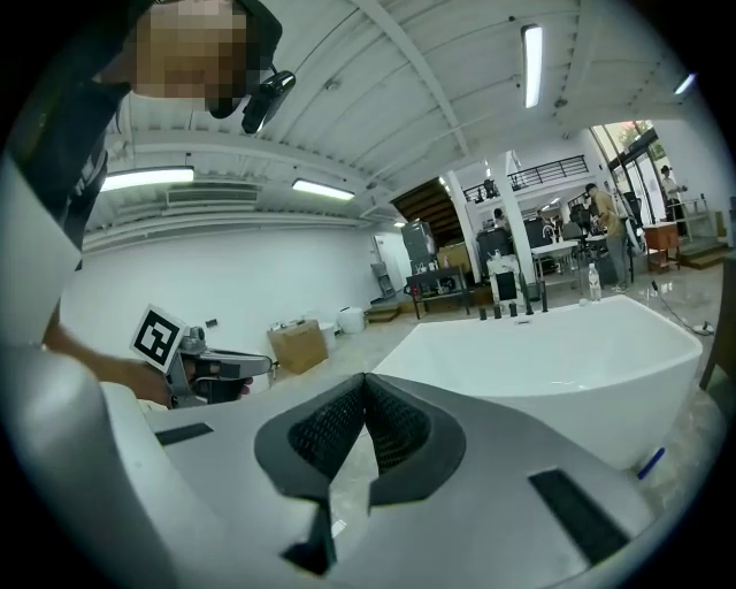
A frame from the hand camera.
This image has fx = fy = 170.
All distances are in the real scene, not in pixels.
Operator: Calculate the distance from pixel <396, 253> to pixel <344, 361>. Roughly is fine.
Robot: 15 ft
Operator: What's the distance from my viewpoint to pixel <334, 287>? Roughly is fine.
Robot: 13 ft
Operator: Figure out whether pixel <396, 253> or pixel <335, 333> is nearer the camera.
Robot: pixel <335, 333>
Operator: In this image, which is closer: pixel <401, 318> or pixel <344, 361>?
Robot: pixel <344, 361>
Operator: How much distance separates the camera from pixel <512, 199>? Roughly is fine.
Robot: 7 ft
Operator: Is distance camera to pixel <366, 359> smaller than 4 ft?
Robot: no
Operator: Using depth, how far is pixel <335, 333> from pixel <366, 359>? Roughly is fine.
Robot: 6 ft
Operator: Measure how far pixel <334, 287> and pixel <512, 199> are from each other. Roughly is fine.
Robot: 13 ft
